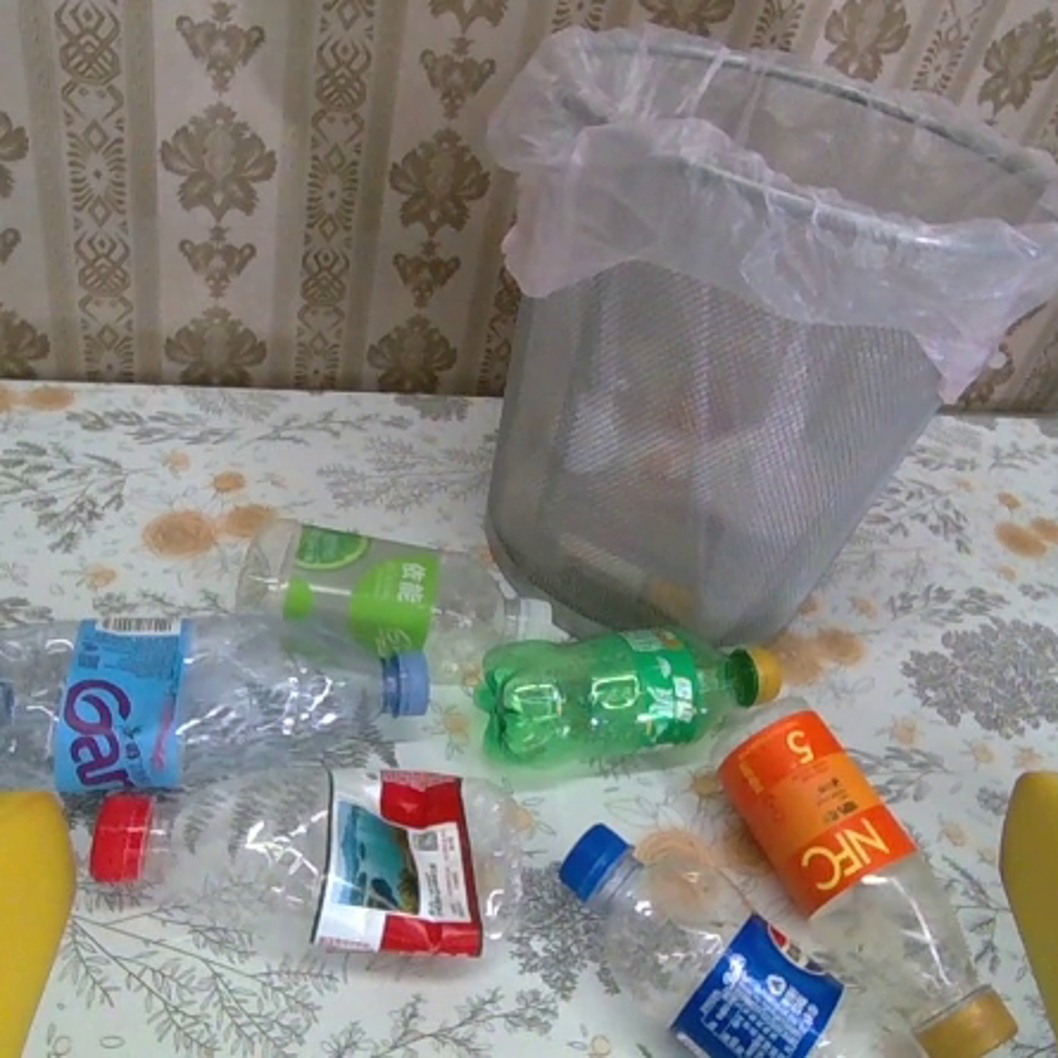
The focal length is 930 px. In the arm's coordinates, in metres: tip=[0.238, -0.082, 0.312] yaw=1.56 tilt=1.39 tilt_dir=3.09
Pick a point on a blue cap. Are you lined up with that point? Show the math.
Blue cap: pixel (595, 854)
Where the gripper would land, going straight down: below the image
Error right in the image: about 0.084 m
Error up in the image: about 0.164 m
Image right, in the arm's axes = (cos(yaw), sin(yaw)) = (cos(1.56), sin(1.56)) = (0.011, 1.000)
Image up, in the arm's axes = (-sin(yaw), cos(yaw)) = (-1.000, 0.011)
Move = error right * image right + error up * image up = 0.084 * (0.011, 1.000) + 0.164 * (-1.000, 0.011) = (-0.163, 0.086) m
New position = tip + move = (0.238, -0.082) + (-0.163, 0.086) = (0.075, 0.004) m
Length of the move = sqrt((-0.163)^2 + 0.086^2) = 0.184 m
Lined up (within 0.02 m)? 0.184 >= 0.02, so no
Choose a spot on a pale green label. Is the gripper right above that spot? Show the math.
Pale green label: pixel (369, 583)
Where the gripper would land, going straight down: below the image
Error right in the image: about -0.026 m
Error up in the image: about 0.289 m
Image right, in the arm's axes = (cos(yaw), sin(yaw)) = (cos(1.56), sin(1.56)) = (0.011, 1.000)
Image up, in the arm's axes = (-sin(yaw), cos(yaw)) = (-1.000, 0.011)
Move = error right * image right + error up * image up = -0.026 * (0.011, 1.000) + 0.289 * (-1.000, 0.011) = (-0.289, -0.023) m
New position = tip + move = (0.238, -0.082) + (-0.289, -0.023) = (-0.051, -0.105) m
Length of the move = sqrt((-0.289)^2 + (-0.023)^2) = 0.290 m
Lined up (within 0.02 m)? 0.290 >= 0.02, so no
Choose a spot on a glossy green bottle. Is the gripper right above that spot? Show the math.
Glossy green bottle: pixel (612, 695)
Where the gripper would land, going straight down: below the image
Error right in the image: about 0.096 m
Error up in the image: about 0.245 m
Image right, in the arm's axes = (cos(yaw), sin(yaw)) = (cos(1.56), sin(1.56)) = (0.011, 1.000)
Image up, in the arm's axes = (-sin(yaw), cos(yaw)) = (-1.000, 0.011)
Move = error right * image right + error up * image up = 0.096 * (0.011, 1.000) + 0.245 * (-1.000, 0.011) = (-0.244, 0.099) m
New position = tip + move = (0.238, -0.082) + (-0.244, 0.099) = (-0.006, 0.017) m
Length of the move = sqrt((-0.244)^2 + 0.099^2) = 0.263 m
Lined up (within 0.02 m)? 0.263 >= 0.02, so no
